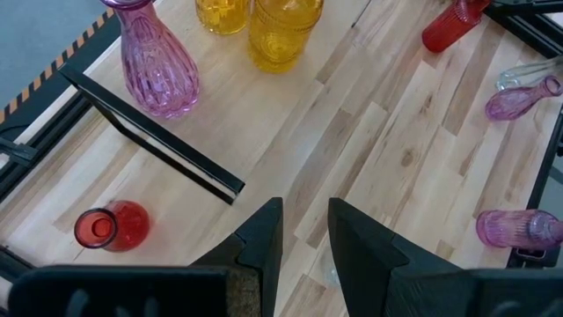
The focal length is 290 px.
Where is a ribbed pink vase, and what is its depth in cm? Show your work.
Position in the image: (159, 65)
Edge pixels: (122, 63), (182, 46)
Apparent span = √((182 - 122)² + (63 - 46)²) = 62 px
Real span ≈ 5.1 cm
Depth = focal length × real span / apparent span = 290 × 5.1 / 62 = 23.9 cm
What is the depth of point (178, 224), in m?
0.415
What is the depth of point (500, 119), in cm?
55.1
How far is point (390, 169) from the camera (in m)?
0.500
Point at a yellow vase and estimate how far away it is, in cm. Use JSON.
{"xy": [284, 18], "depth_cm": 26.5}
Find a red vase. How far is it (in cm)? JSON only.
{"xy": [112, 225], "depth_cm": 31.3}
